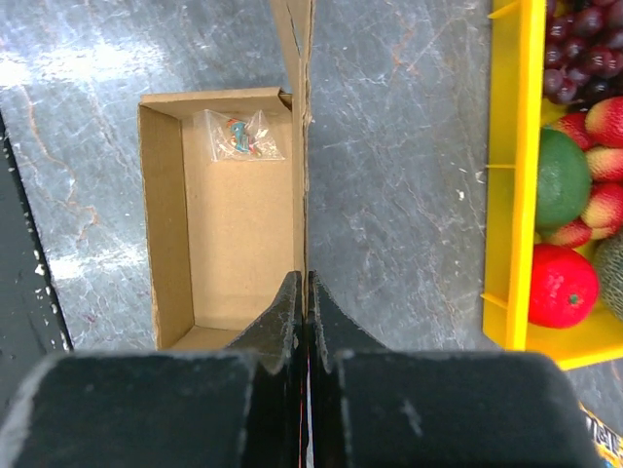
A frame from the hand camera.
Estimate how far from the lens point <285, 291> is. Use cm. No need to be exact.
12 cm

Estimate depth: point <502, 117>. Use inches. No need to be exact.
13 in

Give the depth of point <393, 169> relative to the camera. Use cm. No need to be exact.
33 cm

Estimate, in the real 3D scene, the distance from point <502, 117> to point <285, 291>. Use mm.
289 mm

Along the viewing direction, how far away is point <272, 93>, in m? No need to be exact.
0.22 m

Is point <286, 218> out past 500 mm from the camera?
no

